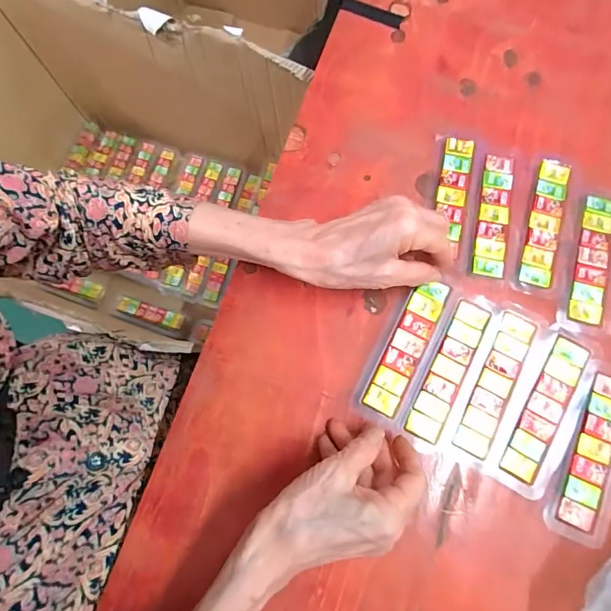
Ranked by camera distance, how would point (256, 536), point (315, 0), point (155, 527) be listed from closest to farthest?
point (256, 536) < point (155, 527) < point (315, 0)

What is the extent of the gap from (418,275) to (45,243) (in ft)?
0.94

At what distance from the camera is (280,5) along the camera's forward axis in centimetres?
116.7

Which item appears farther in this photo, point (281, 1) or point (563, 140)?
point (281, 1)

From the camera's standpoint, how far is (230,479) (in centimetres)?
31.7

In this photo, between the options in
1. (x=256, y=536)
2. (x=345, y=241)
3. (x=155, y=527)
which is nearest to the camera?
(x=256, y=536)

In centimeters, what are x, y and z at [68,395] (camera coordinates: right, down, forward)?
(-20.7, 7.9, 34.1)

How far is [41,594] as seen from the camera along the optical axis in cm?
28.9

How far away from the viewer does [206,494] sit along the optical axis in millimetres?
315

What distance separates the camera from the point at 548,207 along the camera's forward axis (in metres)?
0.35

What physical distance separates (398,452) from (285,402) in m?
0.10

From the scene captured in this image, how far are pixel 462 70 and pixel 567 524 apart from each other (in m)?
0.42

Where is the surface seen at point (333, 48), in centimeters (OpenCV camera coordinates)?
(2.9, -27.0, 41.0)

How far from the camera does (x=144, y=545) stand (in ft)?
1.01

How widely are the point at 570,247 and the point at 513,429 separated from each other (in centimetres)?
17.0

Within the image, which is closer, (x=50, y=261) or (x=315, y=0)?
(x=50, y=261)

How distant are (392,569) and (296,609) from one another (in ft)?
0.26

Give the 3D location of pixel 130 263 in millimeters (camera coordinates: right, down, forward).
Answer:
(-160, -39, 358)

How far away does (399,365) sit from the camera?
1.038 ft

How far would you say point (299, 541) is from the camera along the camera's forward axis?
229 millimetres

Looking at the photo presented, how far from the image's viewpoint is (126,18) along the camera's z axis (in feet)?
1.79

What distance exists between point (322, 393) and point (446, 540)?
0.483 ft

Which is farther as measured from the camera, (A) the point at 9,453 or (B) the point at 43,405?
(B) the point at 43,405
